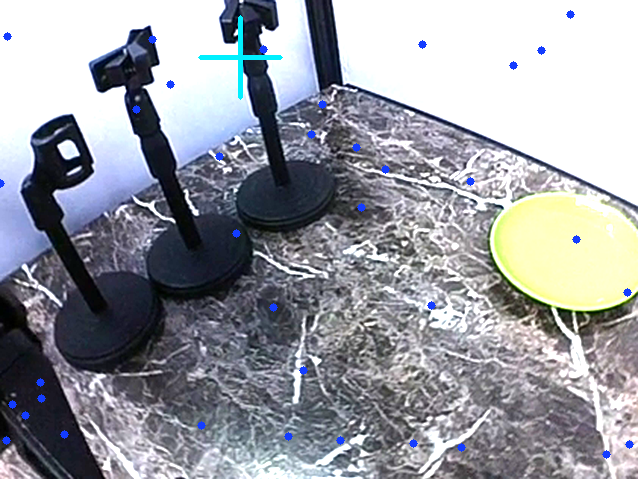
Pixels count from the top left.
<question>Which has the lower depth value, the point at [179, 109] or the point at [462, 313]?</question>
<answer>the point at [462, 313]</answer>
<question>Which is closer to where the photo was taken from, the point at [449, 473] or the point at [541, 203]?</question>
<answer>the point at [449, 473]</answer>
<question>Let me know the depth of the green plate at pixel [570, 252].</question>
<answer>roughly 17.4 in</answer>
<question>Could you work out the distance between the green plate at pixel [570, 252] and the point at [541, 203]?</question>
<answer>roughly 2.5 in</answer>
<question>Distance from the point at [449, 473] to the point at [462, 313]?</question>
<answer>roughly 5.6 in</answer>
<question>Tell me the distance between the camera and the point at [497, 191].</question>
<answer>roughly 20.7 in</answer>
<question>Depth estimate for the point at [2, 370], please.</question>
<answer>roughly 5.4 in</answer>
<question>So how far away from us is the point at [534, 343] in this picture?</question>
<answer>roughly 15.2 in</answer>
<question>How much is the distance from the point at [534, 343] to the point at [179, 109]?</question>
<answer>roughly 20.7 in</answer>
